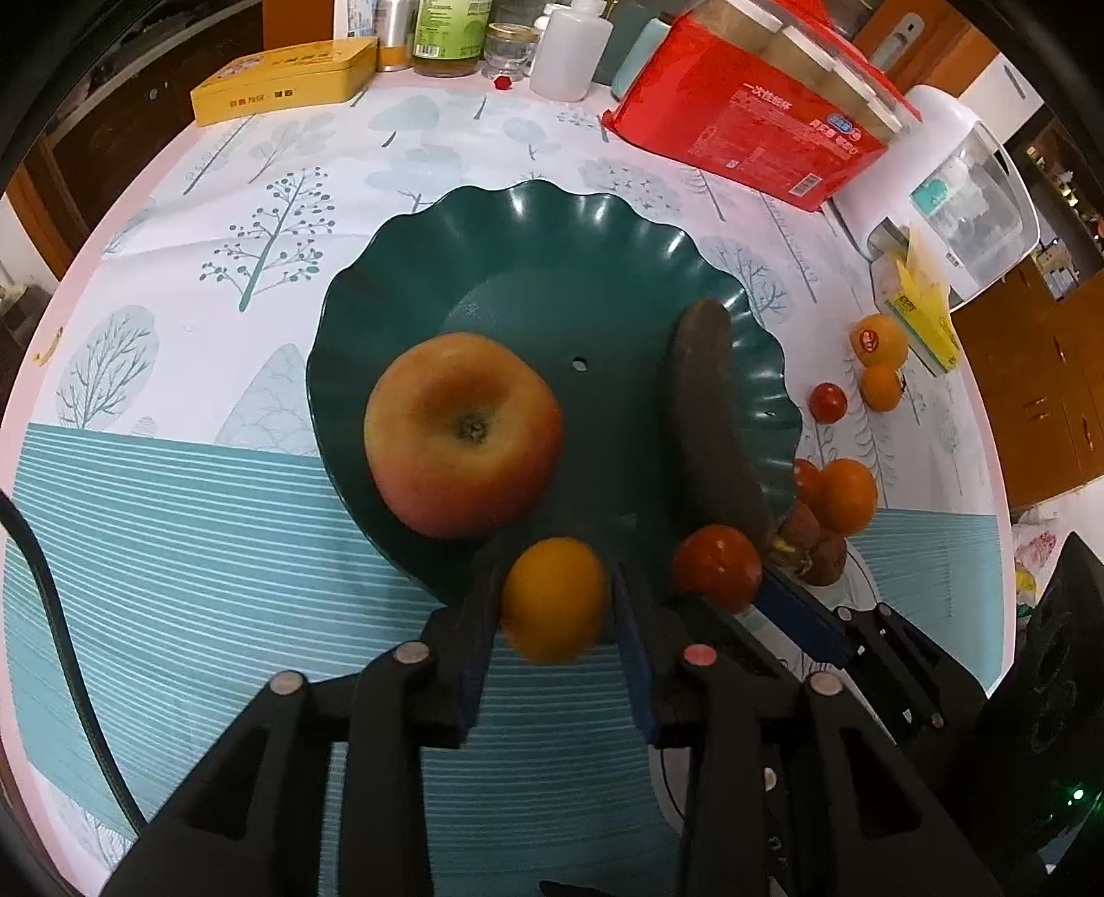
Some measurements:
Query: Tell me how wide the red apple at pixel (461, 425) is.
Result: 6.2cm
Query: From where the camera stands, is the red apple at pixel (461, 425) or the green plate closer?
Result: the red apple
